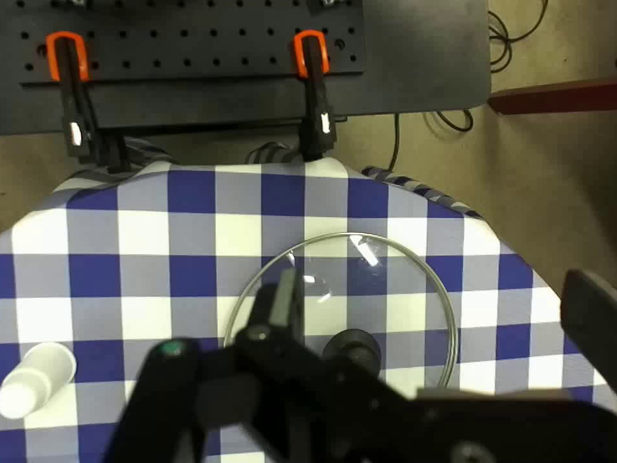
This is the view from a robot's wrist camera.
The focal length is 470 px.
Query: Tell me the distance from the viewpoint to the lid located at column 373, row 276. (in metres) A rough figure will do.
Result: 0.49
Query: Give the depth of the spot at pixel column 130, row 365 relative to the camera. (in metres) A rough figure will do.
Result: 0.47
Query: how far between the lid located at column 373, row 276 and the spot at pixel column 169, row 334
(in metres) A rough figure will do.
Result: 0.21
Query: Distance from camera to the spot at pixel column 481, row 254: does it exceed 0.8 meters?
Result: no
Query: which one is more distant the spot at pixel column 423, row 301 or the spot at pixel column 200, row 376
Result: spot at pixel column 423, row 301
